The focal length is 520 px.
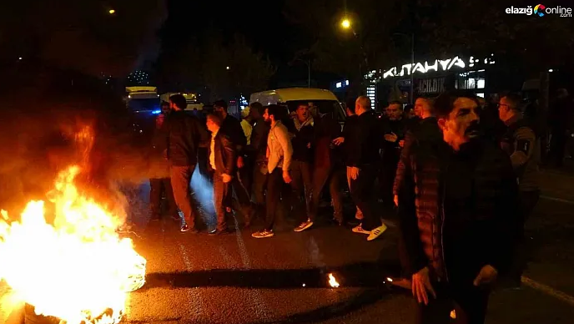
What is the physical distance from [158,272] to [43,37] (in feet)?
8.71

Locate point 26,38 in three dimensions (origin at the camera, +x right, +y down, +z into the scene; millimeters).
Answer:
(-2338, -1103, 4687)

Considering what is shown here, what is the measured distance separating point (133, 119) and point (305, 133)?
3133 mm

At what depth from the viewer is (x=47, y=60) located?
5.05 m

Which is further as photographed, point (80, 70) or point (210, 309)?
point (80, 70)

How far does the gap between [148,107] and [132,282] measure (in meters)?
18.9

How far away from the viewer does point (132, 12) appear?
568 centimetres

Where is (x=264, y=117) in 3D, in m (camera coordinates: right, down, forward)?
(-0.30, -0.61, 7.17)

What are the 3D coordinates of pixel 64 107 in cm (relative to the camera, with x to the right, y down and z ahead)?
(-243, -60, 570)

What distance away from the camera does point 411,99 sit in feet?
93.7

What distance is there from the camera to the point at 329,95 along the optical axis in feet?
41.6

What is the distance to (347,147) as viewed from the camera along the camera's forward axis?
7.00m

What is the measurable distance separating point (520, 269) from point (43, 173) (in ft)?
17.6

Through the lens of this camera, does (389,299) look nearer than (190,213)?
Yes

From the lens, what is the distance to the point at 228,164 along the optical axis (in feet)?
23.0

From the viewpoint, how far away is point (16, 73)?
16.4ft

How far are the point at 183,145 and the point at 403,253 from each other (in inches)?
187

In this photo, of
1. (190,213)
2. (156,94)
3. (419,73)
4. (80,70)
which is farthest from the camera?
(419,73)

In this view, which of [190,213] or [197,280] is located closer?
[197,280]

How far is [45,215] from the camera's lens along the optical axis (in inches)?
238

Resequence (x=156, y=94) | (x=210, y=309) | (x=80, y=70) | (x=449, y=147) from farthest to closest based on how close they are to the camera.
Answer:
(x=156, y=94), (x=80, y=70), (x=210, y=309), (x=449, y=147)

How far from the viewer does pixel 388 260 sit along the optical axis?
6.02 meters

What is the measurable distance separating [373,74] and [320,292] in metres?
27.2
